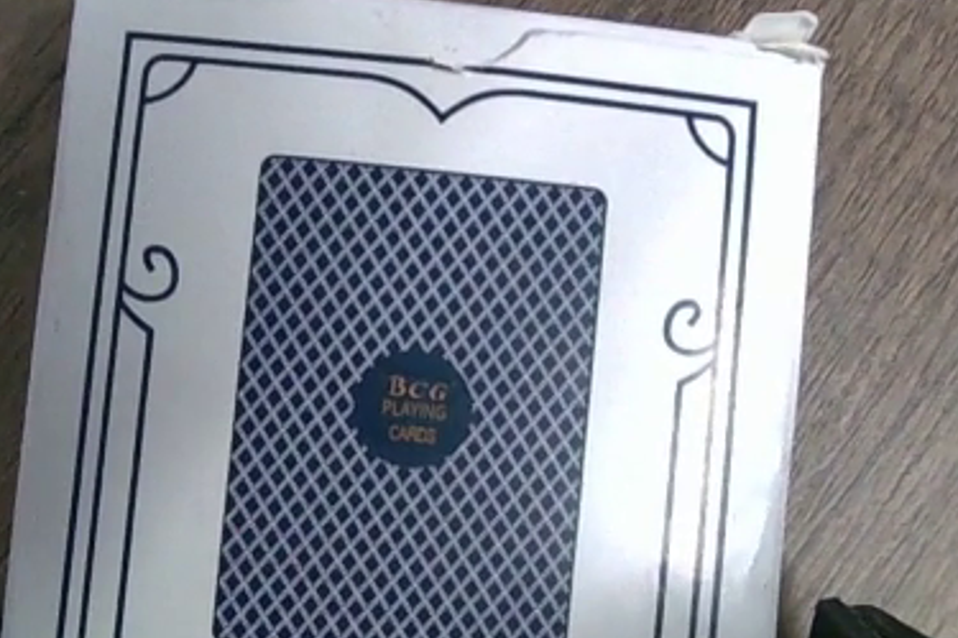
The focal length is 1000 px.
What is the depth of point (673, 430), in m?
0.083
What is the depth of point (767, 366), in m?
0.084
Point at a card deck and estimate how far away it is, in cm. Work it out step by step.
Location: (425, 197)
Endpoints: (26, 430), (784, 504)
Size in pixels = sqrt((784 - 26)^2 + (504 - 430)^2) = 762 px
Actual size: about 6.3 cm
Depth = focal length * actual size / size in pixels = 1000 * 6.3 / 762 = 8.3 cm
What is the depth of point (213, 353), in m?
0.081
